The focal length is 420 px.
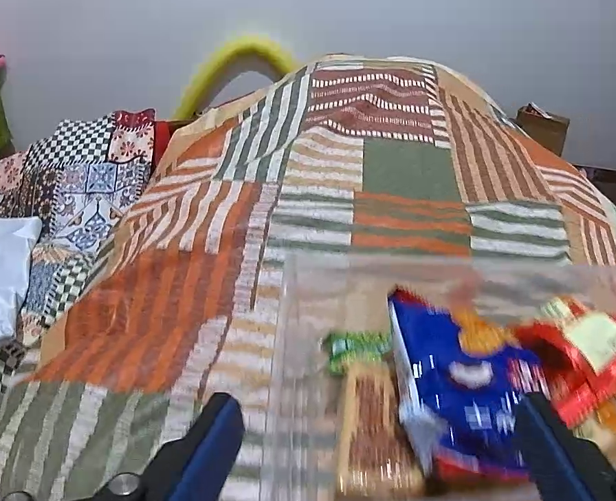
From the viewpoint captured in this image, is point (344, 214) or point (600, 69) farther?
point (600, 69)

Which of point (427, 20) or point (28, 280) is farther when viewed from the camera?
point (427, 20)

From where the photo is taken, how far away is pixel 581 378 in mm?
171

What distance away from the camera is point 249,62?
136.4 centimetres

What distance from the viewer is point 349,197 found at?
0.43 metres

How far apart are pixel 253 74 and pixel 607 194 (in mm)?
1761

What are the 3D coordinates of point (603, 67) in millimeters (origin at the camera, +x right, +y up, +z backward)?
(1269, 872, -1427)

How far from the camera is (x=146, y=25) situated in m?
1.25

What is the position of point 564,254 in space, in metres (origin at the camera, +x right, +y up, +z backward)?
(0.263, 0.000, -0.380)

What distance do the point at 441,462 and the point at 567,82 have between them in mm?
1908

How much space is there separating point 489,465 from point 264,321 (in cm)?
20.5

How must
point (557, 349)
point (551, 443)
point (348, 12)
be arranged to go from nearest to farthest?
point (551, 443) < point (557, 349) < point (348, 12)

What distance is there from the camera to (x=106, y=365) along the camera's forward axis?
26.8cm

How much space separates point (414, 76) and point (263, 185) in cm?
34.0

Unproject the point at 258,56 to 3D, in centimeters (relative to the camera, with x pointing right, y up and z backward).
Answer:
(-19.0, 67.0, -135.4)

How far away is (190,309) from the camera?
0.32 metres

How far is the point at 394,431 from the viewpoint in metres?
0.17

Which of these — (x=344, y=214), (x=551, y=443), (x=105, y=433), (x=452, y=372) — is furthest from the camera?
(x=344, y=214)

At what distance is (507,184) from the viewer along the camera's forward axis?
1.499ft

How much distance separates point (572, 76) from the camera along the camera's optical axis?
4.817 ft

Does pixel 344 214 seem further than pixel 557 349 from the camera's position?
Yes

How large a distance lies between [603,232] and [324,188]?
1.141 feet

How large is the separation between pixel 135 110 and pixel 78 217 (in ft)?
2.67
